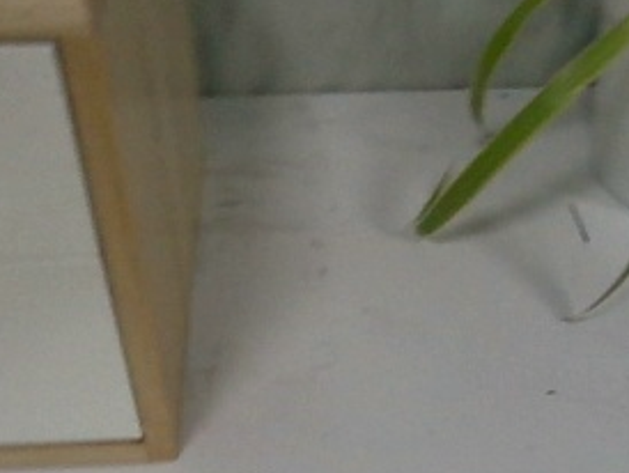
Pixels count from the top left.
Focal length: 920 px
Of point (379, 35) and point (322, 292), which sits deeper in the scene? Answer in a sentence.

It's point (379, 35).

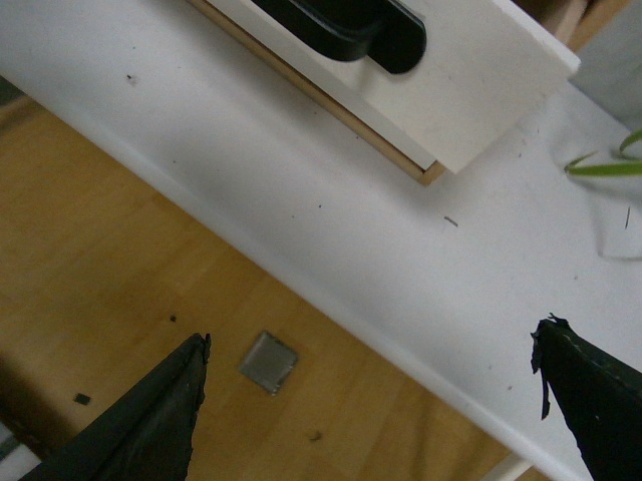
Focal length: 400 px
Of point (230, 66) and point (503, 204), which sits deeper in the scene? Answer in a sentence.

It's point (503, 204).

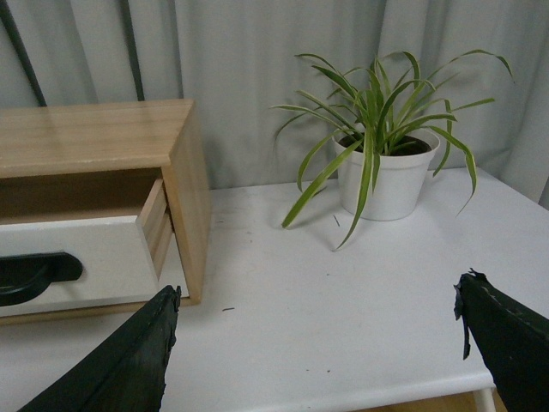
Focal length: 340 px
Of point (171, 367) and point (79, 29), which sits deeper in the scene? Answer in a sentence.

It's point (79, 29).

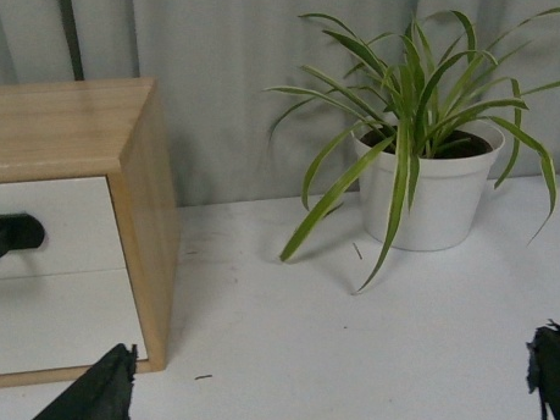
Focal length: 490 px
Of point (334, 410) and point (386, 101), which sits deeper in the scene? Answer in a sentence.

It's point (386, 101).

